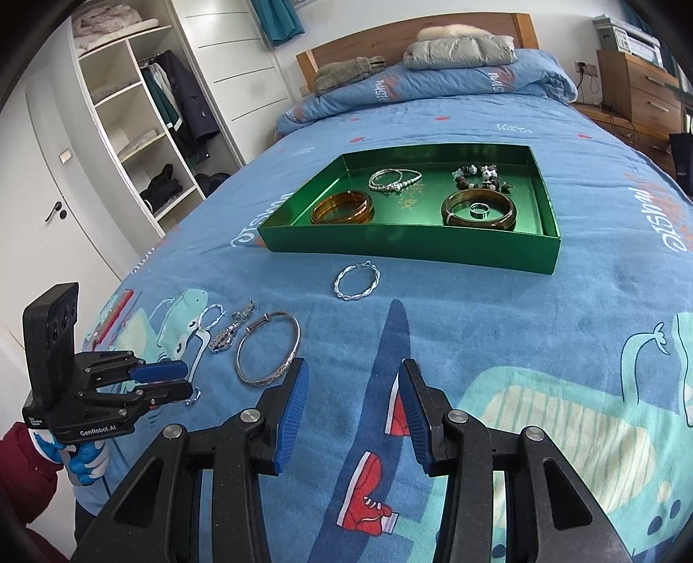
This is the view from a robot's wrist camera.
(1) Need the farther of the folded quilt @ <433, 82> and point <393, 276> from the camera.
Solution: The folded quilt @ <433, 82>.
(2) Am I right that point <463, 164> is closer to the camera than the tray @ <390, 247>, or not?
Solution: No.
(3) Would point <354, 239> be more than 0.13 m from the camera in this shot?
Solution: Yes.
